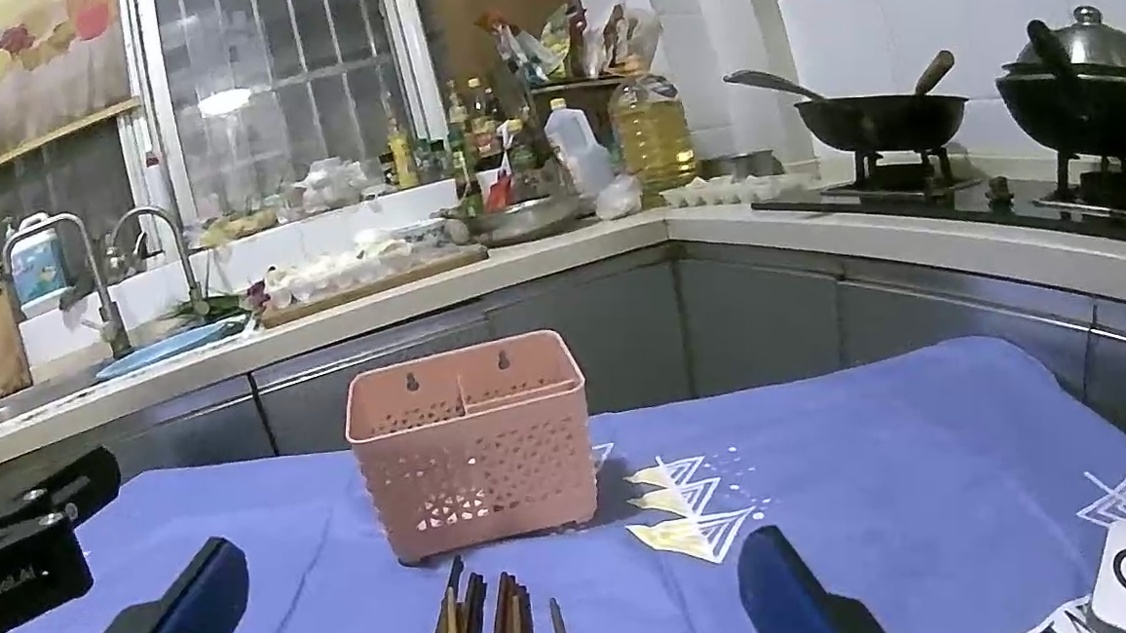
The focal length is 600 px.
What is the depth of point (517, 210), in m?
1.123
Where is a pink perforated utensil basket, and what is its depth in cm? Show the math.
Location: (476, 454)
Endpoints: (362, 474), (588, 420)
Size in the image = √((588 - 362)² + (474 - 420)²) = 232 px
Real size ≈ 15.6 cm
Distance = focal length × real size / size in the image = 600 × 15.6 / 232 = 40.3 cm
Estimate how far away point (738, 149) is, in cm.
131.0
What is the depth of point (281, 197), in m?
1.373
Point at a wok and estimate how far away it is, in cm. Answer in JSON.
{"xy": [877, 118], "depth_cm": 67.9}
